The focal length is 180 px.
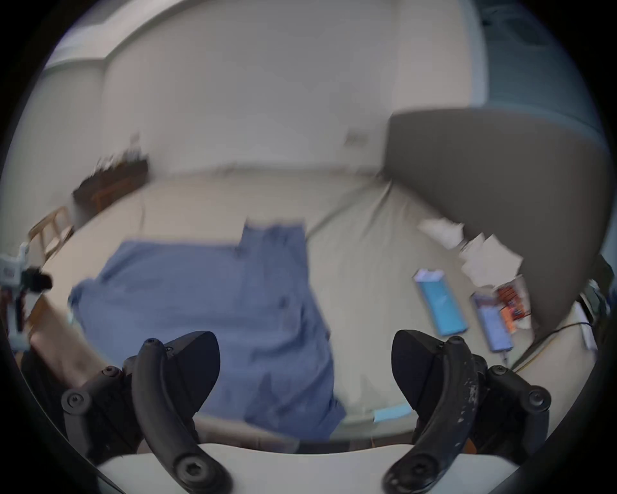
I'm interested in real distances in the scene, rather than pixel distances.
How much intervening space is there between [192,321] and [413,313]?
414mm

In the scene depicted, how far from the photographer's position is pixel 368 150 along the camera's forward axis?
4.276ft

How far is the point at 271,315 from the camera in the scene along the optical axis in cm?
29.8

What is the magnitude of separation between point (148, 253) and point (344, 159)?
4.663ft

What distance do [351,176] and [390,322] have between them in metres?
1.300

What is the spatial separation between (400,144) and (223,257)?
3.731 feet

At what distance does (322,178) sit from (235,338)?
1157mm

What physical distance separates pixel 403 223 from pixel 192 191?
112.4 cm

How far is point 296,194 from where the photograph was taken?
33.61 inches

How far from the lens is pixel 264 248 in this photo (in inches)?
18.40

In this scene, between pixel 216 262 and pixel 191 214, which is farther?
pixel 191 214

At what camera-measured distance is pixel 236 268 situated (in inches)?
15.57

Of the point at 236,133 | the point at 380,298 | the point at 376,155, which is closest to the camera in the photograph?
the point at 380,298

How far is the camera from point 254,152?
1.302 metres

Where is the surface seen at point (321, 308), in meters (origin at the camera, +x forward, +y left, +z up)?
(0.320, -0.023, -0.110)

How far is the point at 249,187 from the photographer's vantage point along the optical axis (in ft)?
3.132

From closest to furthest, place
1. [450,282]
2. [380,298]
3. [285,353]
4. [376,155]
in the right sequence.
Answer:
[285,353] < [380,298] < [450,282] < [376,155]

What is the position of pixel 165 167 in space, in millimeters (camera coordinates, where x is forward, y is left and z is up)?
(1272, 1350, 755)

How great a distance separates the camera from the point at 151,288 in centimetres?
30.0

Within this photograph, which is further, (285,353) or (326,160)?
(326,160)

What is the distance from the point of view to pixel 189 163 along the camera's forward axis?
1291mm

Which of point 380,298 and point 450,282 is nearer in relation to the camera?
point 380,298

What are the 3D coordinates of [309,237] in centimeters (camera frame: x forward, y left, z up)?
(52.8, -0.4, 3.0)
